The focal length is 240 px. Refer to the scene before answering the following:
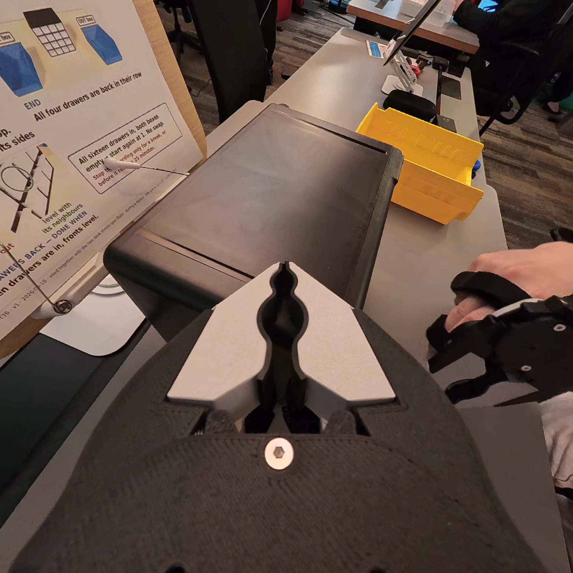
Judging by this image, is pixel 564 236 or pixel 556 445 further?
pixel 564 236

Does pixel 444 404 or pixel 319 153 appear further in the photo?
pixel 319 153

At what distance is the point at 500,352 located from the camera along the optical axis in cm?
18.0

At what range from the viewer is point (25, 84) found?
0.545ft

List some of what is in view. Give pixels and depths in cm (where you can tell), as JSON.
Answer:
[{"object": "black drawer cabinet", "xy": [272, 192], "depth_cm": 19.5}, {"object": "black case", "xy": [409, 105], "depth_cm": 86.4}, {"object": "wooden stand", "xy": [181, 81], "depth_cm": 27.7}, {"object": "yellow bin", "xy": [431, 167]}, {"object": "grey table", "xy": [418, 272], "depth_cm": 47.0}]

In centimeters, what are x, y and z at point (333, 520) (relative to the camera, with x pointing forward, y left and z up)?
(4.2, -0.8, -4.0)

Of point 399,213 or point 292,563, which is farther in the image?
point 399,213

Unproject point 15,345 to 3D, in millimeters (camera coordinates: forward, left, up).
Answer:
(187, 211, -46)

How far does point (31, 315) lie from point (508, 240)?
236.7cm

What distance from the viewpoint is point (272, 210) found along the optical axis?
18.4cm

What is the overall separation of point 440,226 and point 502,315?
1.499ft

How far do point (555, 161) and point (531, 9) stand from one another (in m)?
2.033

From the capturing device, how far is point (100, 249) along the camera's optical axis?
8.77 inches

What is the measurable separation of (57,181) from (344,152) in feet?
0.824

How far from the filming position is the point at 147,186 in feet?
0.842

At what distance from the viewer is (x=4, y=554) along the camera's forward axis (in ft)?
0.699

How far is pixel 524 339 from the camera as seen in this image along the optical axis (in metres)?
0.167

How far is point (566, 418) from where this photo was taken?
0.396m
